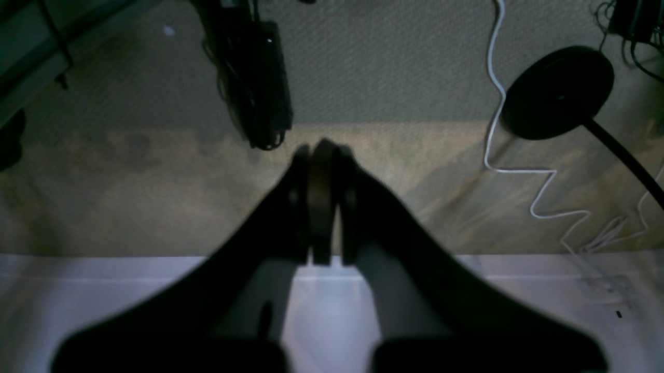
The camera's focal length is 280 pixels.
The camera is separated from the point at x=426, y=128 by 34.0 centimetres.
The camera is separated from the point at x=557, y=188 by 41.9 centimetres.
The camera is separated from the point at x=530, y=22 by 27.2 centimetres.
